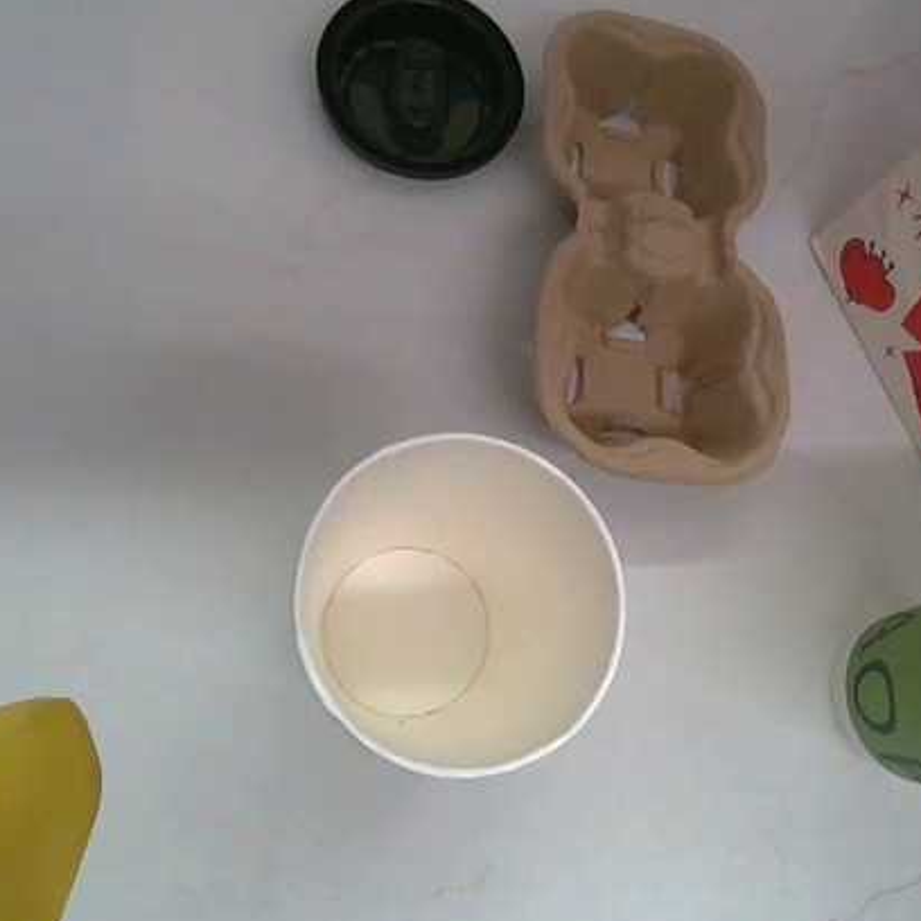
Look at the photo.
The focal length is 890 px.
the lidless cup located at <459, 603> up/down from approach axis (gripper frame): 5.3 in down
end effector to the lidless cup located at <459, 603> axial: 7.7 in
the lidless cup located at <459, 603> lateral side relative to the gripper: left
